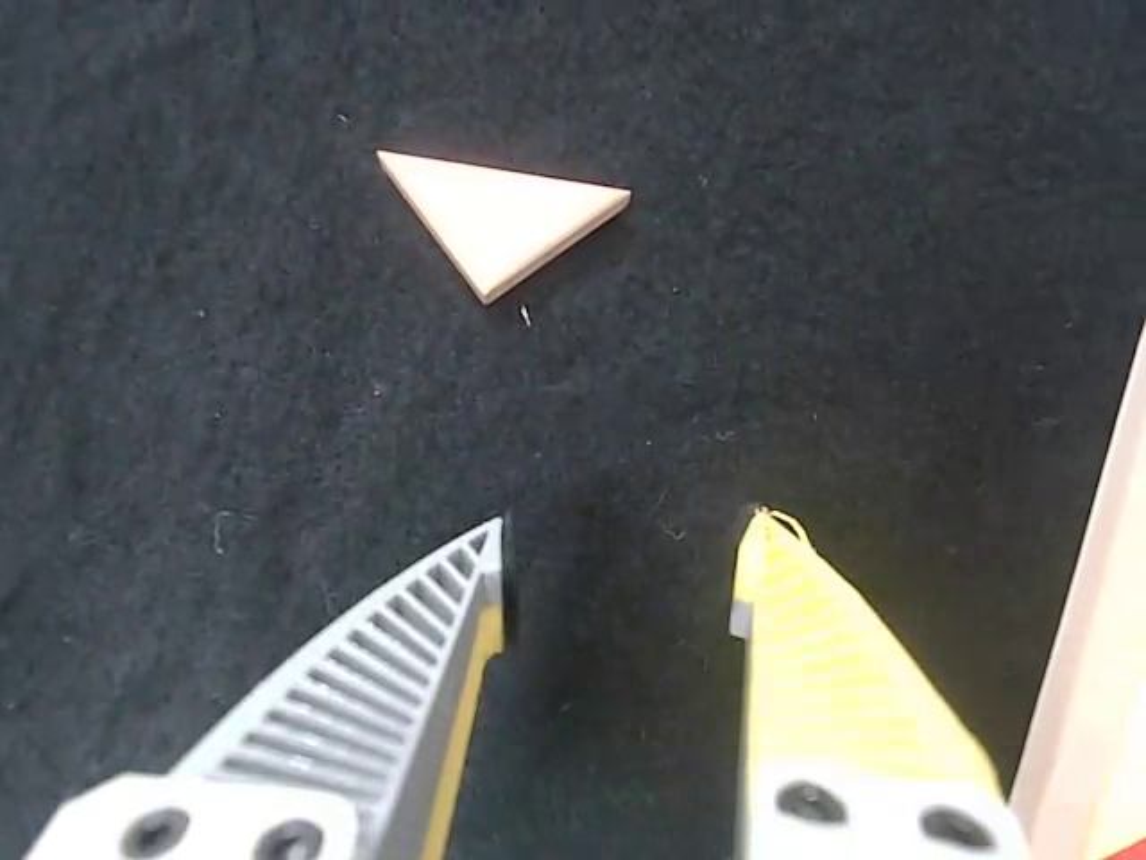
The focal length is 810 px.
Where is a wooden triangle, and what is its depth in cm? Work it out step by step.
Position in the image: (502, 215)
Edges: (483, 303), (504, 170)
Span in the image = sqrt((504 - 483)^2 + (303 - 170)^2) = 135 px
True span ≈ 2.7 cm
Depth = focal length * true span / span in the image = 810 * 2.7 / 135 = 16.2 cm
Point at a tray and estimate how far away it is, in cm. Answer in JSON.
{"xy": [1094, 663], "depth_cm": 14.7}
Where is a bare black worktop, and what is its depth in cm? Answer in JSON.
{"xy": [213, 450], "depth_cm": 15.6}
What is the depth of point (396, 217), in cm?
16.4
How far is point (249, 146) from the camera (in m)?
0.166
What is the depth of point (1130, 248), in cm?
16.6
